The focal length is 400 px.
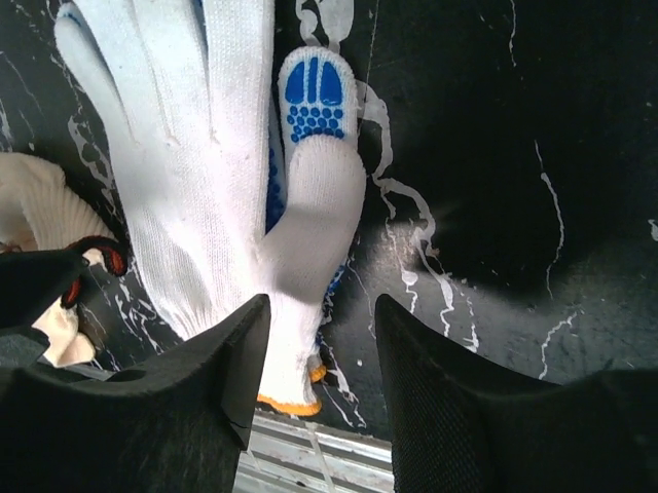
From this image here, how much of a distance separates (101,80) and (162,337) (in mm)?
176

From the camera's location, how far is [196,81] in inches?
6.05

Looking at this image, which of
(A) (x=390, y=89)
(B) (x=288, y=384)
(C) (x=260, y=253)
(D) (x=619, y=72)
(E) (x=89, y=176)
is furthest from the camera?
(E) (x=89, y=176)

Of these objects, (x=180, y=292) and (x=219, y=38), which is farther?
(x=180, y=292)

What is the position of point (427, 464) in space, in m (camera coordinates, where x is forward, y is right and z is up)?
(0.077, 0.019, -0.041)

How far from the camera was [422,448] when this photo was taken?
8.1cm

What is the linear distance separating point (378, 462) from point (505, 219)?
0.166 m

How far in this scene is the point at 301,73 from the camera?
13.9 centimetres

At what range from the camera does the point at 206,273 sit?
0.202 metres

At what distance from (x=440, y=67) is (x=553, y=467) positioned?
0.114 meters

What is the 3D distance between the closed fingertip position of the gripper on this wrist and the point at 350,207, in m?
0.037

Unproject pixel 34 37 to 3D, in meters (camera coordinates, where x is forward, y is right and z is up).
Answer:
(0.210, -0.155, 0.112)

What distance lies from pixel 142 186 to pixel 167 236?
27 millimetres

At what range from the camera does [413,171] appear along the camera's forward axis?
0.466ft

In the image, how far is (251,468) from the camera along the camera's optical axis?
309mm

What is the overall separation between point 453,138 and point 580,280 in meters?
0.063

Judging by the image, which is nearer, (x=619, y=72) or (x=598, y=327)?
(x=619, y=72)

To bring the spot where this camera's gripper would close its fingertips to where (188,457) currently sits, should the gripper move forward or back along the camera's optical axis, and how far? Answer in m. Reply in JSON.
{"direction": "back", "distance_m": 0.083}

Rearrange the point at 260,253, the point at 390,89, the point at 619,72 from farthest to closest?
the point at 260,253 → the point at 390,89 → the point at 619,72

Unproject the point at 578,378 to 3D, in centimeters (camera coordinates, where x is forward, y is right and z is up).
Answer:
(15.0, 9.3, -4.8)

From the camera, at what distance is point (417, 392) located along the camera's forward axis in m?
0.085

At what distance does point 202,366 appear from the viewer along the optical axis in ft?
0.258

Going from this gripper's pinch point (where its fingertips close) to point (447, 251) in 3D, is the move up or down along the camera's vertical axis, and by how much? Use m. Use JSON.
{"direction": "up", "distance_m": 0.019}

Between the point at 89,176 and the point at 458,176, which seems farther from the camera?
the point at 89,176

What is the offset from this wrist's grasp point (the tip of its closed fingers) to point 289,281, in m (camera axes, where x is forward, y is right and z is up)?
(0.007, -0.013, 0.008)

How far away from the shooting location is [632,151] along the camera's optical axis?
0.109 meters

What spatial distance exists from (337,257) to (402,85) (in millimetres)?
65
